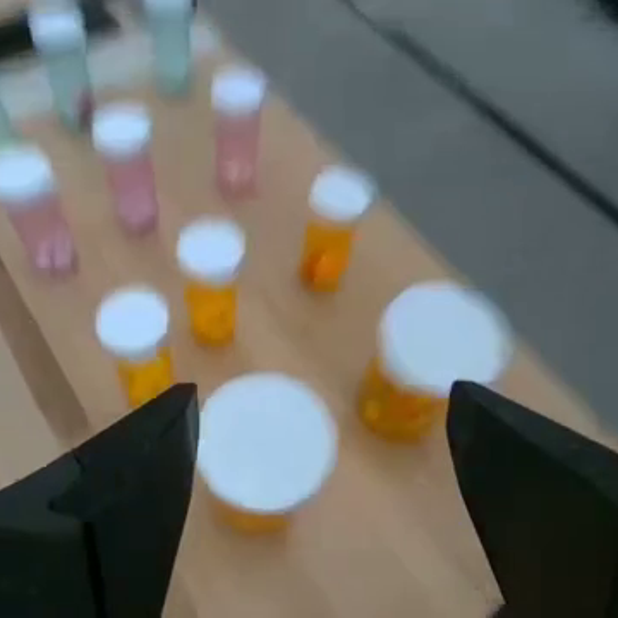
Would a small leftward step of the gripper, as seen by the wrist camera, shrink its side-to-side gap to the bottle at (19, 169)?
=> yes
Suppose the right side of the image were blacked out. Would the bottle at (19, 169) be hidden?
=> no
